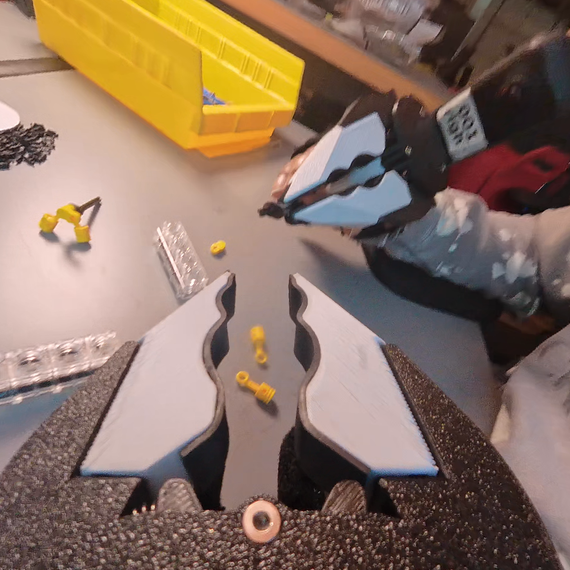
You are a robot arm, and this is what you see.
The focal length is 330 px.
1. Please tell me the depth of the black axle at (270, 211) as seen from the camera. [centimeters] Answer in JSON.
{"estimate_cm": 16.7}
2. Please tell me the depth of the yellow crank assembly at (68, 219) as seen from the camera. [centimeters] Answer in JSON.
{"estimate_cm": 21.6}
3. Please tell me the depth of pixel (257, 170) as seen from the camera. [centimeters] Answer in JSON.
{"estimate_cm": 44.4}
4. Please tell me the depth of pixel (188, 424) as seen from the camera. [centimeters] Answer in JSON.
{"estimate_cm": 6.8}
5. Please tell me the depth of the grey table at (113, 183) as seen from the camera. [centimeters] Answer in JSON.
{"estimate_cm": 29.8}
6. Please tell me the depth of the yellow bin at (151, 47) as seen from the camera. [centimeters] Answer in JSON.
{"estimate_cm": 35.1}
